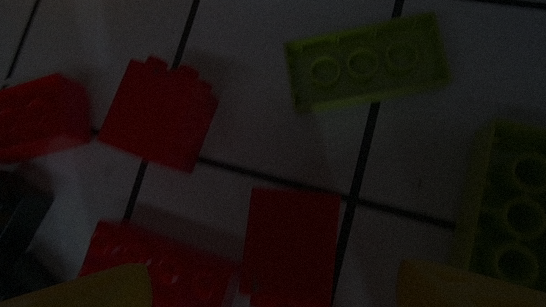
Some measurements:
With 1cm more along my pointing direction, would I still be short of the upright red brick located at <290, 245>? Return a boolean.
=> True
